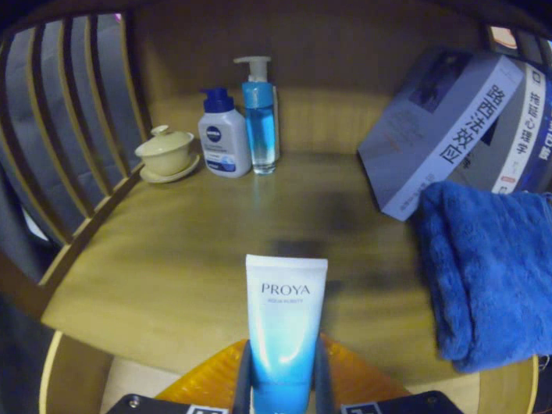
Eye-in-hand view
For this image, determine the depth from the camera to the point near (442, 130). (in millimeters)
193 millimetres
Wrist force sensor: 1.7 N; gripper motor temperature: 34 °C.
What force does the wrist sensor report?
The wrist force sensor reports 1.7 N.
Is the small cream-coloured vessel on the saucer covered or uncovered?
The vessel is covered with a lid.
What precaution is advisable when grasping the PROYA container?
Grip gently; avoid squeezing it.
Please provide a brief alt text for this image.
Gripper with toiletries, books and towel
